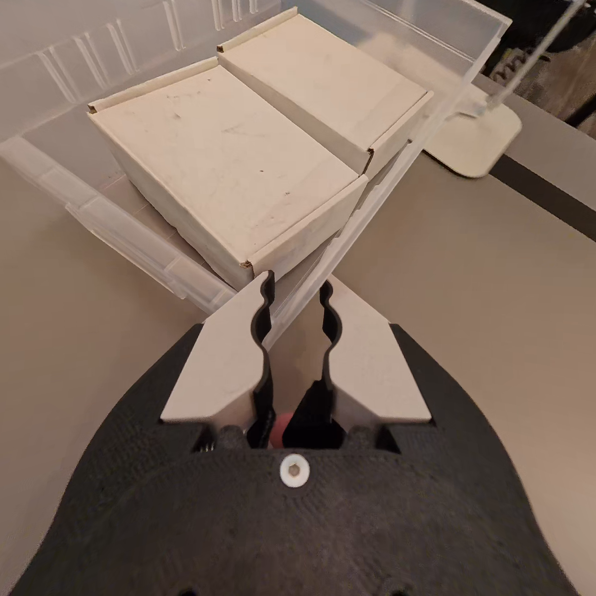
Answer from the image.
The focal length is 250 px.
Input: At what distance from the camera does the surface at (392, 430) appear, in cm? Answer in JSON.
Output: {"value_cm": 6.1}
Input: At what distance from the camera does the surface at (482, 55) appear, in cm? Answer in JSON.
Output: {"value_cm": 18.2}
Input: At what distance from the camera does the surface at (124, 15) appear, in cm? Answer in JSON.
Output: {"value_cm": 16.2}
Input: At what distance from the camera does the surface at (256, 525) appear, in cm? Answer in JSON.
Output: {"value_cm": 4.3}
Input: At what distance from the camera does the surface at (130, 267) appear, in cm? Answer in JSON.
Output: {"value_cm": 18.4}
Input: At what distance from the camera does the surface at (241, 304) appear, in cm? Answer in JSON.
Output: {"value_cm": 10.4}
